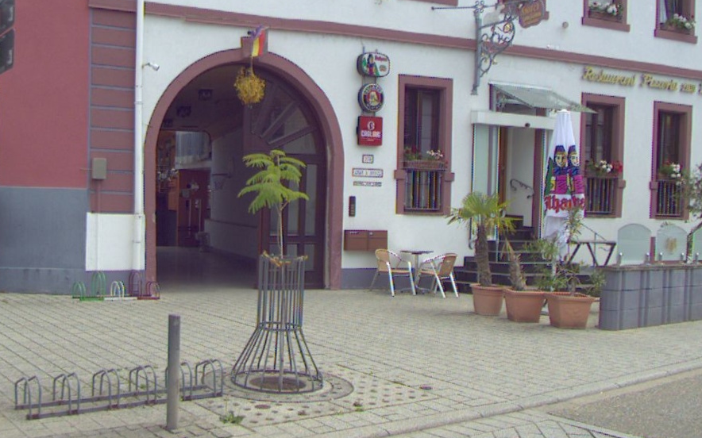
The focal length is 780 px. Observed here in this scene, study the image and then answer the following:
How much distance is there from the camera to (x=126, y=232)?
11.9m

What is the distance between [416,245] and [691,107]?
8.79 meters

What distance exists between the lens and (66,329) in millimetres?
8172

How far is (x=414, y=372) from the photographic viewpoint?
24.6ft

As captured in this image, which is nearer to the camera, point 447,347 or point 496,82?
point 447,347

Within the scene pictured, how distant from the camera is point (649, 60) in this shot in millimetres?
18434

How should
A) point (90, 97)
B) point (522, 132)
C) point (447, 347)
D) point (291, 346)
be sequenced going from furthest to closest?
point (522, 132)
point (90, 97)
point (447, 347)
point (291, 346)

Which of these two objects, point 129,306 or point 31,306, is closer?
point 31,306

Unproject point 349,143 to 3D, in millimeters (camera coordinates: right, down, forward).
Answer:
(-79, -1298, 14177)

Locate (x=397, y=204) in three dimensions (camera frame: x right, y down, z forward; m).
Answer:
(0.81, -0.26, 14.83)

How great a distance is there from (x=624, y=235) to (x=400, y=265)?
617 centimetres

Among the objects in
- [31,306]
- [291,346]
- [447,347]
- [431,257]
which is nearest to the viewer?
[291,346]

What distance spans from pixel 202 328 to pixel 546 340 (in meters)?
3.99

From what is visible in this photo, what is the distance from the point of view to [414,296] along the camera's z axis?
42.5 feet

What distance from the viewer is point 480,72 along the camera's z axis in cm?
1586

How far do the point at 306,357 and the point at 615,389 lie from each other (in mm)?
2730

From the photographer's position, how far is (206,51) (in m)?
12.6

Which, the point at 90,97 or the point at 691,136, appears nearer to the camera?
the point at 90,97

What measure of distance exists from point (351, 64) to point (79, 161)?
523 centimetres

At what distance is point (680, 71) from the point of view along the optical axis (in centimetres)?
1901

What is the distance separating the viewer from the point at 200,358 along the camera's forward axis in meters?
7.39

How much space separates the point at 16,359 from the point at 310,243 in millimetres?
8001

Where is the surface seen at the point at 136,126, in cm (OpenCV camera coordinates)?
(-334, -140, 1184)
